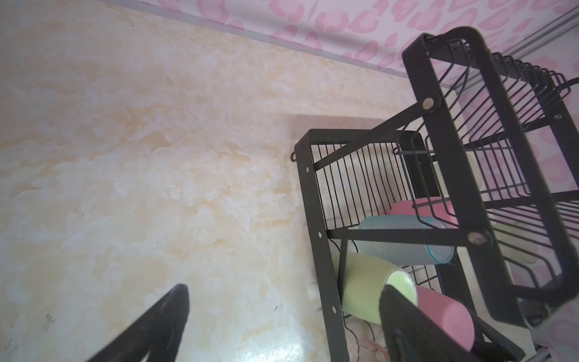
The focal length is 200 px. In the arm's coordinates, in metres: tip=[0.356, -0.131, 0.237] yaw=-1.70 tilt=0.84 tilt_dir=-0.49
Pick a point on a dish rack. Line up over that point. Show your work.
Dish rack: at (449, 154)
Going straight down, the gripper lands at: (222, 264)
Gap right in the image ≈ 0.125 m
Gap up in the image ≈ 0.082 m
Image right, in the arm's axes = (cos(yaw), sin(yaw)) = (cos(-1.70), sin(-1.70)) = (-0.129, -0.992)
Image up, in the arm's axes = (-sin(yaw), cos(yaw)) = (0.992, -0.129)
Move = gap right * image right + gap up * image up = 0.125 * (-0.129, -0.992) + 0.082 * (0.992, -0.129) = (0.065, -0.135) m
New position = tip + move = (0.356, -0.131) + (0.065, -0.135) = (0.421, -0.266) m
Length of the move = sqrt(0.065^2 + (-0.135)^2) = 0.150 m
Lined up already (within 0.02 m)? 0.150 >= 0.02, so no
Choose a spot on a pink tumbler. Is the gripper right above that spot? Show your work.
Pink tumbler: at (449, 314)
Going straight down, the gripper lands at: (222, 264)
Gap right in the image ≈ 0.275 m
Gap up in the image ≈ -0.057 m
Image right, in the arm's axes = (cos(yaw), sin(yaw)) = (cos(-1.70), sin(-1.70)) = (-0.129, -0.992)
Image up, in the arm's axes = (-sin(yaw), cos(yaw)) = (0.992, -0.129)
Move = gap right * image right + gap up * image up = 0.275 * (-0.129, -0.992) + (-0.057) * (0.992, -0.129) = (-0.092, -0.265) m
New position = tip + move = (0.356, -0.131) + (-0.092, -0.265) = (0.264, -0.396) m
Length of the move = sqrt((-0.092)^2 + (-0.265)^2) = 0.281 m
Lined up (within 0.02 m)? 0.281 >= 0.02, so no
